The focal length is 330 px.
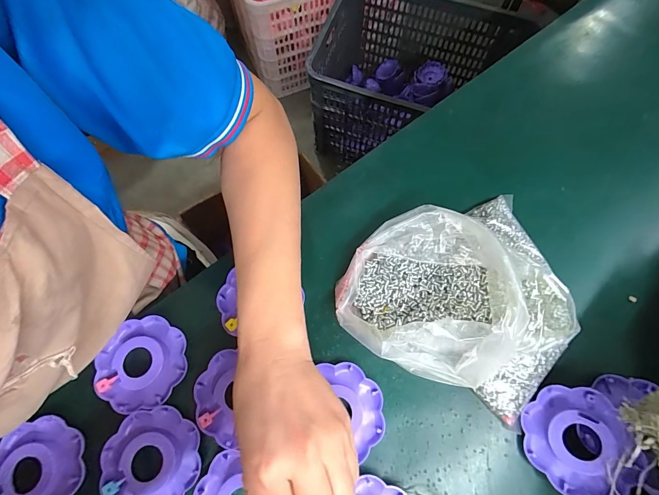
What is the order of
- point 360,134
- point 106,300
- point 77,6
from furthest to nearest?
1. point 360,134
2. point 106,300
3. point 77,6

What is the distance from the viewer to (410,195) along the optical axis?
0.390 metres

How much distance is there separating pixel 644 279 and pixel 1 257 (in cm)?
54.9

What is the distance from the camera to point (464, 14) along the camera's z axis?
994 millimetres

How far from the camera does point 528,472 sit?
0.975 feet

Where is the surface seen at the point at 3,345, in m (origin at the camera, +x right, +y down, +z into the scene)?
(-0.181, 0.054, 0.184)

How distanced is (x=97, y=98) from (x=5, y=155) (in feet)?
0.192

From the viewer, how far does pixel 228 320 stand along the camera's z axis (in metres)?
0.333

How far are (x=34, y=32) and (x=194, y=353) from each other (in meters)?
0.280

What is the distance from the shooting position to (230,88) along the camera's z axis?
0.802 ft

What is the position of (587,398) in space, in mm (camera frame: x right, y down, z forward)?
(231, 135, 296)

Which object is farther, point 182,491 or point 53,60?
point 182,491

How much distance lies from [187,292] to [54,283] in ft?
0.539

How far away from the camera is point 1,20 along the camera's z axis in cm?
14.8

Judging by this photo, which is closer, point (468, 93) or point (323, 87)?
point (468, 93)

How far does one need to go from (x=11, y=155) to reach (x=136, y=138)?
84 mm

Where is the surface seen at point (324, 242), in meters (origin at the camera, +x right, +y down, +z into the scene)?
(-0.005, -0.005, 0.376)

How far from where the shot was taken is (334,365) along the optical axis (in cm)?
32.0

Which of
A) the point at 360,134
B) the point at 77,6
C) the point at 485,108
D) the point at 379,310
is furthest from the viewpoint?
the point at 360,134

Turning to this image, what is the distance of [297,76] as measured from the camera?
4.223 ft

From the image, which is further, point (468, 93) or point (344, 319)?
point (468, 93)

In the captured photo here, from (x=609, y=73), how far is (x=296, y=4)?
0.911 m

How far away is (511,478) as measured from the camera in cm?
29.6
